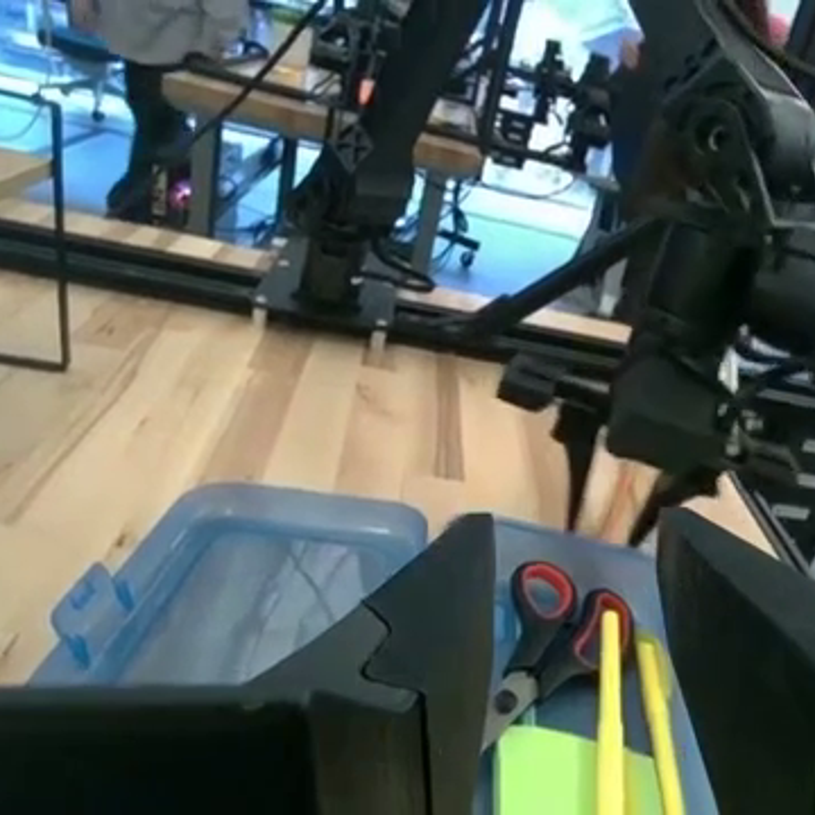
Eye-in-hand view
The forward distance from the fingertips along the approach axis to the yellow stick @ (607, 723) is one hundred seventy-four millimetres.
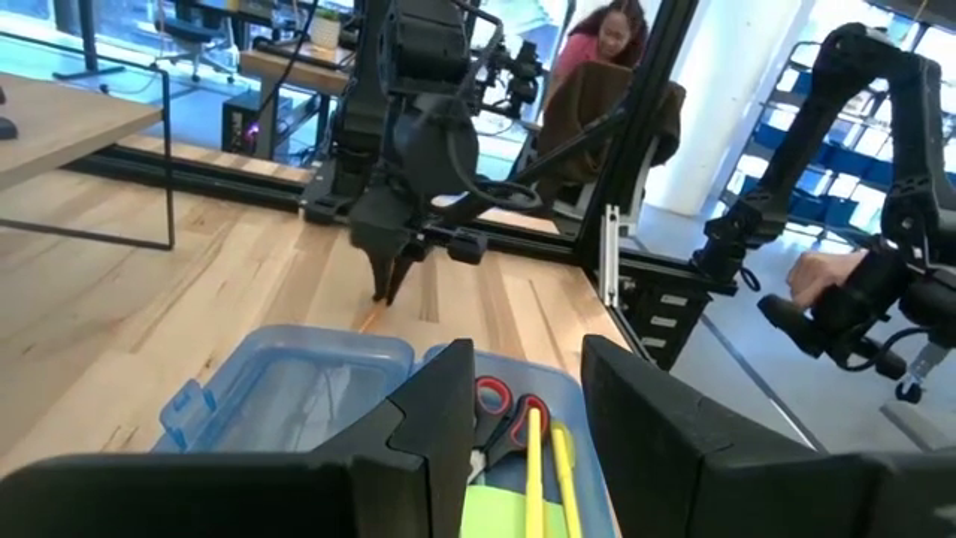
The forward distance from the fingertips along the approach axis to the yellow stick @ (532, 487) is one hundred sixty-eight millimetres.
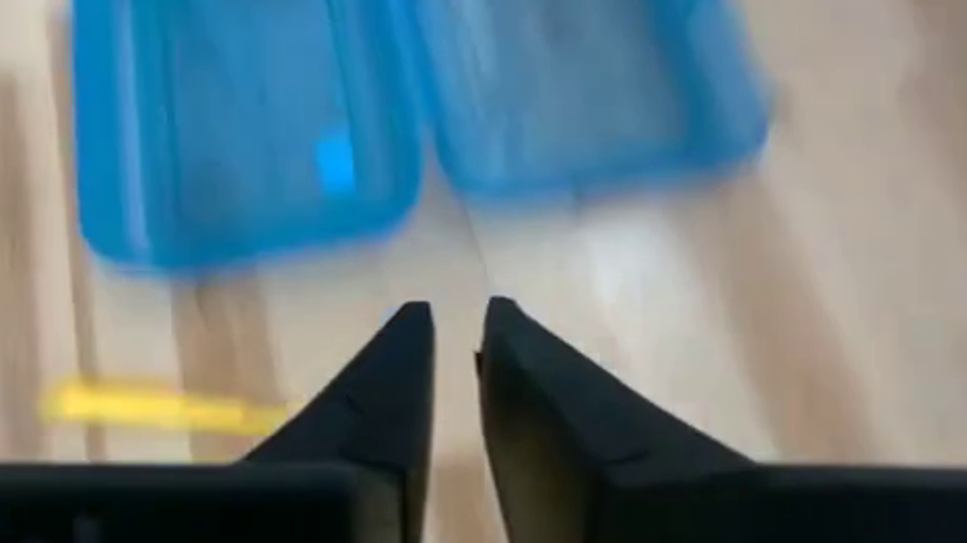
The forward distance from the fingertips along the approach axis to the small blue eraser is one hundred ninety-six millimetres.
